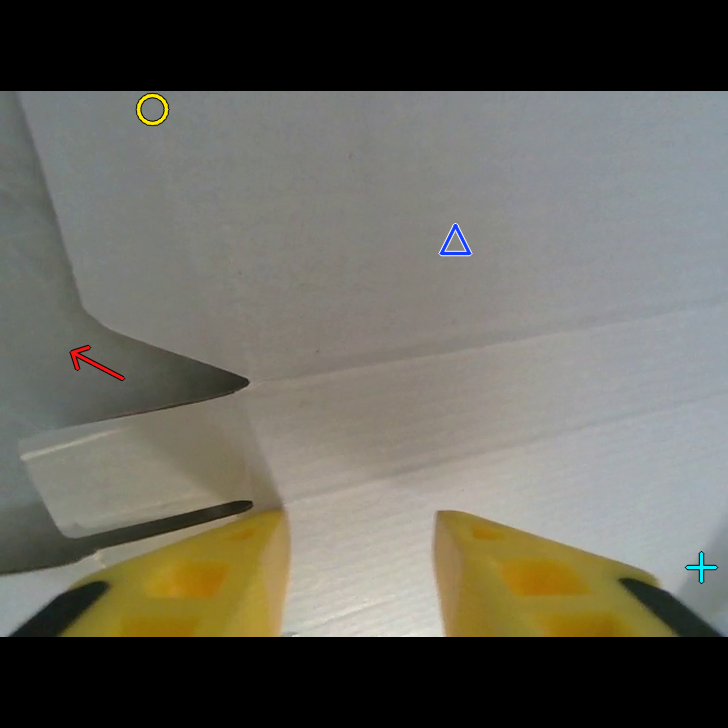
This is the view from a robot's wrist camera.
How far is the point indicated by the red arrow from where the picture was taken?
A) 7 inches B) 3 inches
B
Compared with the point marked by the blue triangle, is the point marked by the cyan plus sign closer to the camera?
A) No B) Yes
A
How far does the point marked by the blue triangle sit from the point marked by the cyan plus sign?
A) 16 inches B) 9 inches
B
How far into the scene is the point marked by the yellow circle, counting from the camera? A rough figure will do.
3 inches
